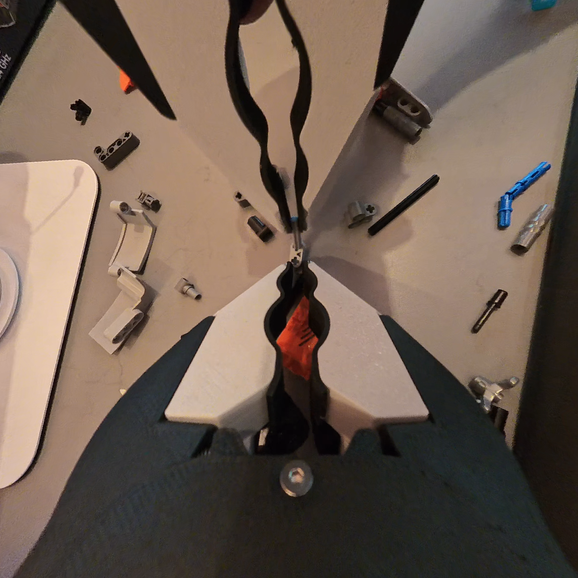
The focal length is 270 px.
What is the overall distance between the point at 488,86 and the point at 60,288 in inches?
11.65

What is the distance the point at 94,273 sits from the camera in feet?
0.622

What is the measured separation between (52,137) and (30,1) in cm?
13.5

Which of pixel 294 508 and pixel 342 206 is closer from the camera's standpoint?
pixel 294 508

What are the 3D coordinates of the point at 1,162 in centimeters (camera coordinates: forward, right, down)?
(23.5, -24.0, -10.6)

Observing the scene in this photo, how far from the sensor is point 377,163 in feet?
0.510

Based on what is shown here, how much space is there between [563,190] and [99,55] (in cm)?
34.2

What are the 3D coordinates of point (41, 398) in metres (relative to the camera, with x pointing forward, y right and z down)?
(0.176, -0.157, 0.070)

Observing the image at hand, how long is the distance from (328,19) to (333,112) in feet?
0.065

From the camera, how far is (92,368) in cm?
17.5

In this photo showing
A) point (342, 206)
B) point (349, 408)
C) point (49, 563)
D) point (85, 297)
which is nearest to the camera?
point (49, 563)

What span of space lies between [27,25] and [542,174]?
0.417m

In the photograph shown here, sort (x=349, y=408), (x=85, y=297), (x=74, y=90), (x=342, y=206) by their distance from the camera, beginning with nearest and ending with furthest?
(x=349, y=408) < (x=342, y=206) < (x=85, y=297) < (x=74, y=90)

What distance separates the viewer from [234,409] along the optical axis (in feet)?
0.213

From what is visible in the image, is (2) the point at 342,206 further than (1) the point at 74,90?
No

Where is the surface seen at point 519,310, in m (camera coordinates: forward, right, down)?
(0.123, 0.111, 0.011)

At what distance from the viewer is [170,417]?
0.210 ft

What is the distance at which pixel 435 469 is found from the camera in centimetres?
5.2

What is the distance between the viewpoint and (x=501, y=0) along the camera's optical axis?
15.6 centimetres

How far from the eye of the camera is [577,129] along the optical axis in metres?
0.127

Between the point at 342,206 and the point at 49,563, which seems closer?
the point at 49,563

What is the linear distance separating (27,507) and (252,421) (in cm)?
20.3

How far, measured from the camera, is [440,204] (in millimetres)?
142
